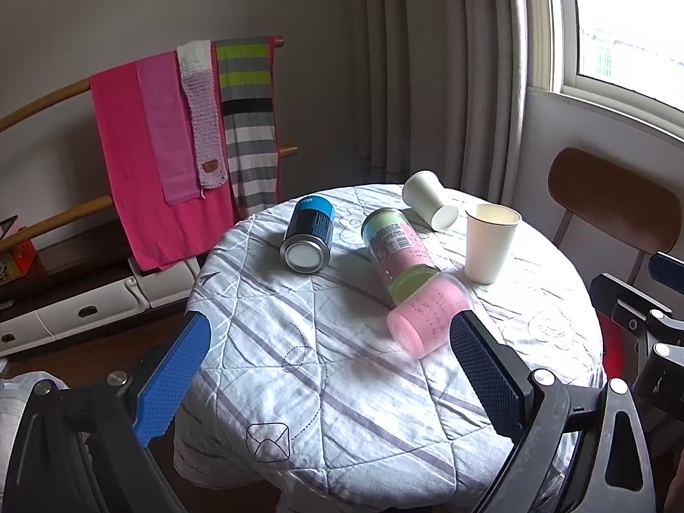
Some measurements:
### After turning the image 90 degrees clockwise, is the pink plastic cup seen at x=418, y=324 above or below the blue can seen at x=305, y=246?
Below.

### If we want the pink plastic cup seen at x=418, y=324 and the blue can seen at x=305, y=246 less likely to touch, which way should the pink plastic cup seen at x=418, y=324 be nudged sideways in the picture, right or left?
Right.

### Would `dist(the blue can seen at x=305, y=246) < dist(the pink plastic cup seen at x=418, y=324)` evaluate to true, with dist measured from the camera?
No.

